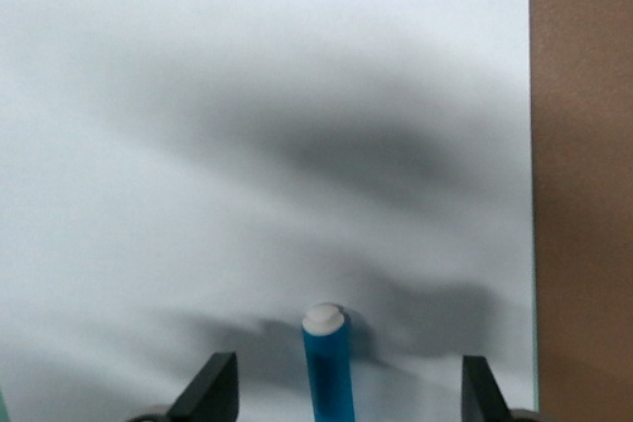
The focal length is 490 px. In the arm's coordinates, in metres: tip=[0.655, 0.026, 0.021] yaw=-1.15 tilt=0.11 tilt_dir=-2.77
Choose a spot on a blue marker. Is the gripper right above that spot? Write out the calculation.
Blue marker: pixel (328, 398)
Spot straight below the gripper: (355, 356)
Error right in the image ≈ -0.010 m
Error up in the image ≈ -0.014 m
Image right, in the arm's axes = (cos(yaw), sin(yaw)) = (cos(-1.15), sin(-1.15)) = (0.408, -0.913)
Image up, in the arm's axes = (-sin(yaw), cos(yaw)) = (0.913, 0.408)
Move = error right × image right + error up × image up = -0.010 × (0.408, -0.913) + (-0.014) × (0.913, 0.408) = (-0.017, 0.003) m
Target = tip + move = (0.655, 0.026) + (-0.017, 0.003) = (0.638, 0.029) m
Distance to move = √((-0.017)² + 0.003²) = 0.017 m
Lined up (within 0.02 m)? 0.017 < 0.02, so yes
